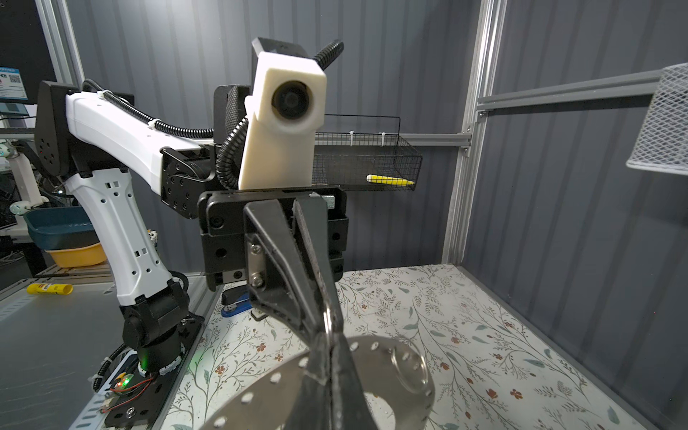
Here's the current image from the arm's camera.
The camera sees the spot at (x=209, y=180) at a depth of 0.234 meters.
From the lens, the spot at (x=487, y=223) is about 0.697 meters away.
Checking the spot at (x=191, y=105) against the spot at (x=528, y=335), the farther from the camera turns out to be the spot at (x=191, y=105).
